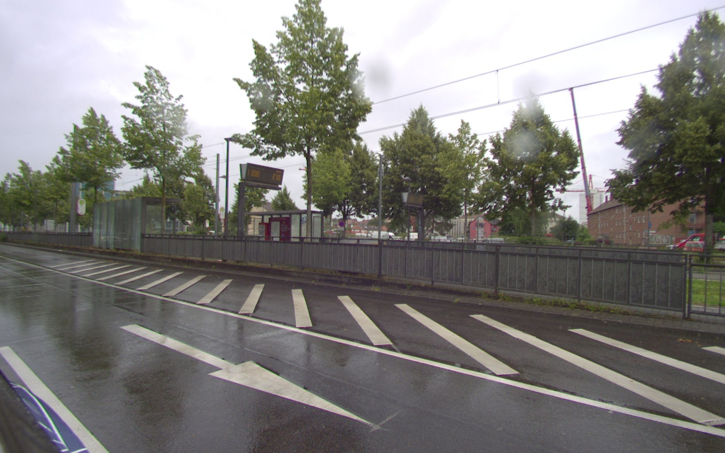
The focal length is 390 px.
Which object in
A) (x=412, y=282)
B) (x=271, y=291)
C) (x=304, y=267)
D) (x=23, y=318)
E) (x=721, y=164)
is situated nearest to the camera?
(x=23, y=318)

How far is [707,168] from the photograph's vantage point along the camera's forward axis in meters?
24.0

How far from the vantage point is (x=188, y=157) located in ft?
57.9

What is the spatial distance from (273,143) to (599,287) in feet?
33.5

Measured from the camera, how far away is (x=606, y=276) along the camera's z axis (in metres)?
6.48

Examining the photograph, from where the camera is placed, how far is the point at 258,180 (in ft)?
46.0

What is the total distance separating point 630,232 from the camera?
263 ft

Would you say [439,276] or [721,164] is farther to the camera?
[721,164]

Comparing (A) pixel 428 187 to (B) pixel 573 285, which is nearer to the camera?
(B) pixel 573 285

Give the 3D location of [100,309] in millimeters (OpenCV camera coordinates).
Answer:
(-5094, 1577, 7435)

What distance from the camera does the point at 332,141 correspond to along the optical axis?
11.6 m

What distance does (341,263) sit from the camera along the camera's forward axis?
33.5 feet

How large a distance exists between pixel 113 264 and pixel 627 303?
65.4 feet

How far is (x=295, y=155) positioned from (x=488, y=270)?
751 centimetres

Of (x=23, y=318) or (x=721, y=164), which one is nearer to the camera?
(x=23, y=318)

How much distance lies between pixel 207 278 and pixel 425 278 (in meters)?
7.57

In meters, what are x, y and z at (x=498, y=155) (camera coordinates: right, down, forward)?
(10.40, -5.28, 29.75)

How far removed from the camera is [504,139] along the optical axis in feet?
102

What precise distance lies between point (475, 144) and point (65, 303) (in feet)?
59.8

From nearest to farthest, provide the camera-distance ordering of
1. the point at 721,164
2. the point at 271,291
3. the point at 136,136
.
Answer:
the point at 271,291
the point at 136,136
the point at 721,164

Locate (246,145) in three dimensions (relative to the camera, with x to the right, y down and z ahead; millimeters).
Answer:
(-3730, -2534, 12351)

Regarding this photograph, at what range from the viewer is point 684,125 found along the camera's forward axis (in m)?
21.7

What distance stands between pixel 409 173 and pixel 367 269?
2607 cm
